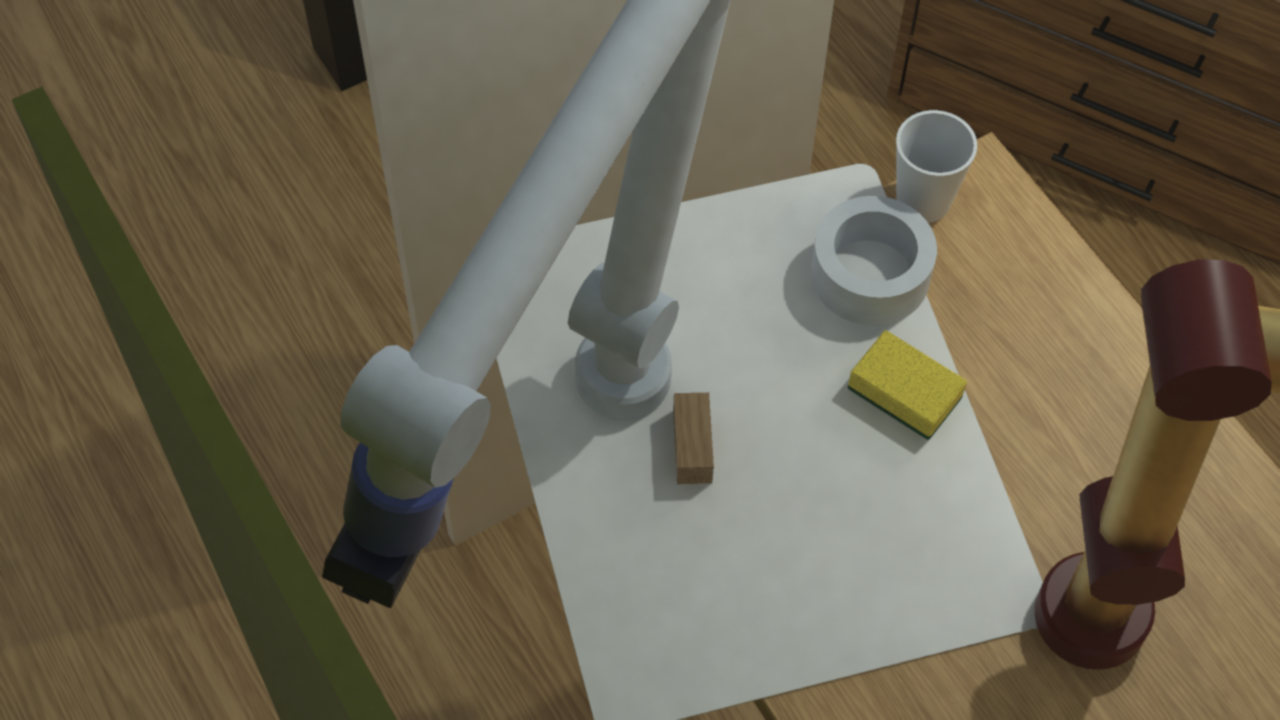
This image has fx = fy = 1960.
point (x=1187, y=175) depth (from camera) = 2.83 m
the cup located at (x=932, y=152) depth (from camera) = 1.84 m
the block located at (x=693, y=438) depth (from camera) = 1.69 m
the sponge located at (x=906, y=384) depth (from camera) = 1.72 m
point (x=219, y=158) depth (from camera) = 2.98 m
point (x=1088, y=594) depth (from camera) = 1.56 m
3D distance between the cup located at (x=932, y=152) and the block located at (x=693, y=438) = 0.38 m
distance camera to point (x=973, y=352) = 1.78 m
